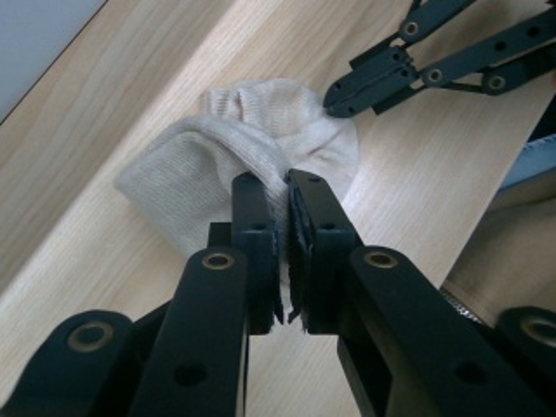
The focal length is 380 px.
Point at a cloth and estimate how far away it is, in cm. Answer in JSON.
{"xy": [214, 152], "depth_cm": 12.3}
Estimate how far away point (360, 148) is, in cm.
19.6
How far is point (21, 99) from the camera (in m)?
0.17
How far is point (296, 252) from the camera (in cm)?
9.5
